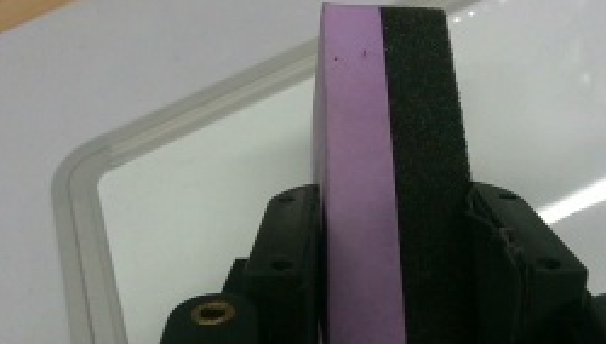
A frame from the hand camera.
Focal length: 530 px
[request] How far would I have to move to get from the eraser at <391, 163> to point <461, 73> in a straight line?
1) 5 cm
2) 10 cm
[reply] 2
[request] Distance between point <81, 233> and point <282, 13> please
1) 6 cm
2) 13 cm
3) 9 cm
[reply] 2
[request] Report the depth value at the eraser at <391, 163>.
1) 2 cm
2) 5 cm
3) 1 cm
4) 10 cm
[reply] 4
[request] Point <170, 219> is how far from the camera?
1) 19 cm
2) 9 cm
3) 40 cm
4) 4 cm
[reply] 1
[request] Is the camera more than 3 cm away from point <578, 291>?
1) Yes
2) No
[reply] 1
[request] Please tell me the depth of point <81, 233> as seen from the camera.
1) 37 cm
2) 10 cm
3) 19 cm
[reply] 3
